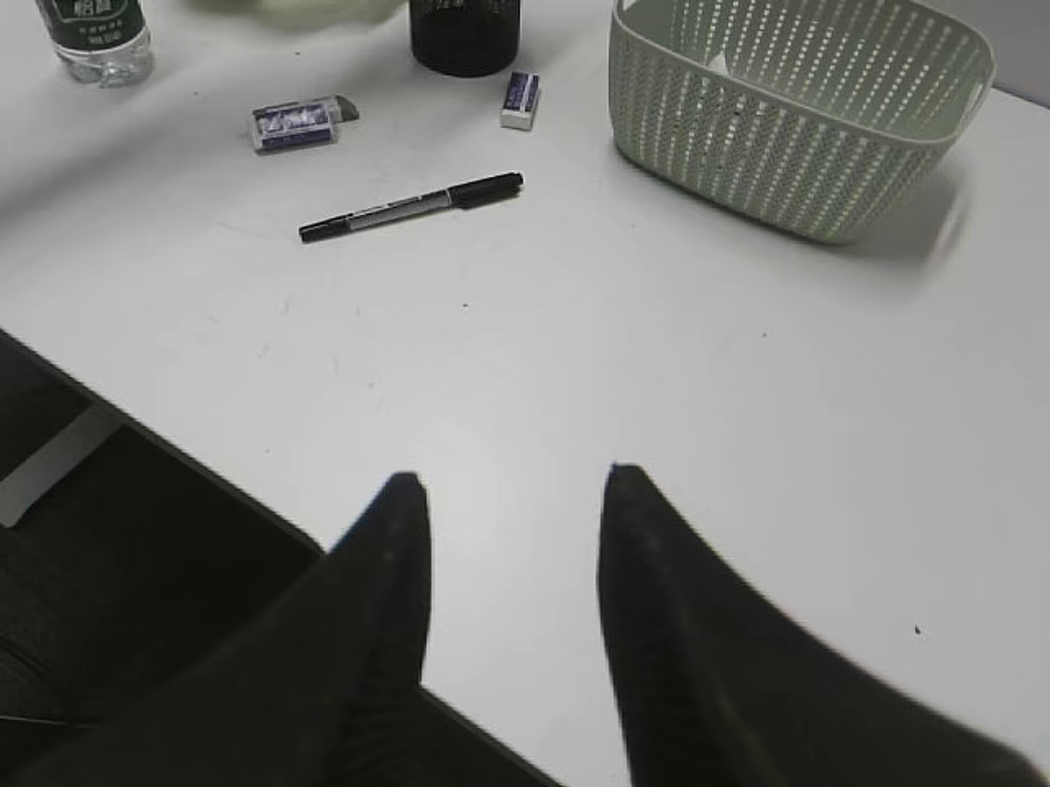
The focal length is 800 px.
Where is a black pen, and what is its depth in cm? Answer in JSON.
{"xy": [468, 195], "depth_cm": 47.9}
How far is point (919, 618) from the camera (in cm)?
34.6
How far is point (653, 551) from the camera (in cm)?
9.2
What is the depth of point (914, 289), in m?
0.465
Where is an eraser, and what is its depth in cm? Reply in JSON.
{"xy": [522, 90], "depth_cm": 53.5}
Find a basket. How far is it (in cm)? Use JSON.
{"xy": [799, 113], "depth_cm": 40.9}
